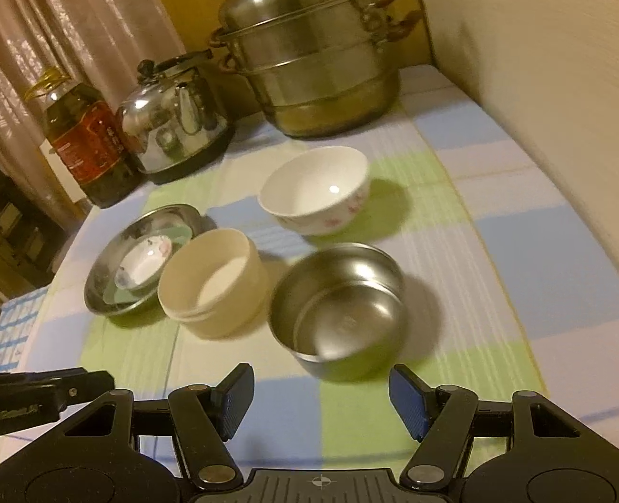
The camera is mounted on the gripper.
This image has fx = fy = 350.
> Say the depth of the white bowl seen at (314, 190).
Roughly 42.4 centimeters.
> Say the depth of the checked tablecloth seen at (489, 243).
Roughly 32.1 centimeters.
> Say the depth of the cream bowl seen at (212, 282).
Roughly 41.9 centimeters.
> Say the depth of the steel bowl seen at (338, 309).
Roughly 32.7 centimeters.
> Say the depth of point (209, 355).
Roughly 34.4 centimeters.
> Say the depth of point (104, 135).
Roughly 65.1 centimeters.
